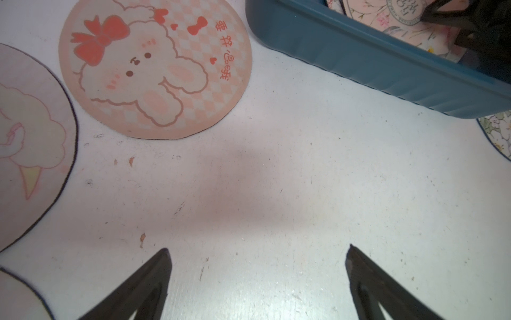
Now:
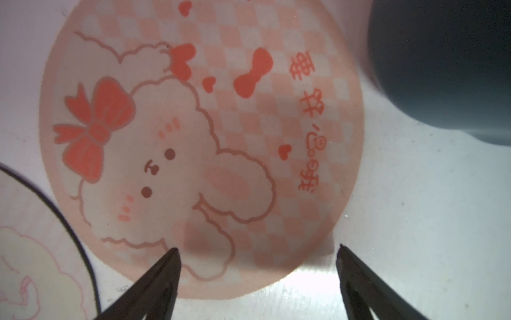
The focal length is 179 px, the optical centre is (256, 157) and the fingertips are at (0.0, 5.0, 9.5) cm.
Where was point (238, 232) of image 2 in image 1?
[186, 98]
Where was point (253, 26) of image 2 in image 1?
[198, 7]
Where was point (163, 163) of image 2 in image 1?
[143, 59]
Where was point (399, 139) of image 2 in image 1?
[268, 63]
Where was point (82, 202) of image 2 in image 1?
[82, 76]
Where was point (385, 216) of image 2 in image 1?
[266, 96]
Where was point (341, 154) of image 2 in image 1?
[241, 64]
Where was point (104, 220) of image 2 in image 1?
[96, 87]
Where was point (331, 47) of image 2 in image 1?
[234, 21]
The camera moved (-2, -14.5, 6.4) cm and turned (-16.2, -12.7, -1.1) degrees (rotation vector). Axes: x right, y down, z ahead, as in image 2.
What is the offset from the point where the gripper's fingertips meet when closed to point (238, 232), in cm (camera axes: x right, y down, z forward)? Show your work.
Match in image 1: (186, 98)
Lens distortion: small
Without the rotation = (186, 98) rotated by (16.2, 12.7, 1.1) degrees = (224, 39)
Shift in y = 39 - 232 = -193 px
Pixels from centre = 39 - 157 = -118 px
Depth = (focal length * move down - pixels from centre * move ahead) / shift = (179 * (-14.5) - (-118) * 6.4) / (-193) = (-2595.5 - (-755.2)) / (-193) = -1840.3 / (-193) = 9.5 cm
Right of the camera ~ -0.9 cm
Down from the camera ~ 3.7 cm
Offset = (right, down, depth) - fingertips = (-0.9, 3.7, 9.5) - (0.0, 5.0, 9.5) = (-0.9, -1.3, 0.0) cm
Between the fingers? maybe
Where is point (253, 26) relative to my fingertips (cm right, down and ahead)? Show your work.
Match in image 1: (198, 7)
Lens distortion: small, but non-square pixels can throw off triangulation
Depth ~ 9.2 cm
Right of the camera ~ -0.1 cm
Down from the camera ~ -6.3 cm
Offset = (right, down, depth) - fingertips = (-0.1, -6.3, 9.2) - (0.0, 5.0, 9.5) = (-0.1, -11.3, -0.3) cm
Between the fingers? no
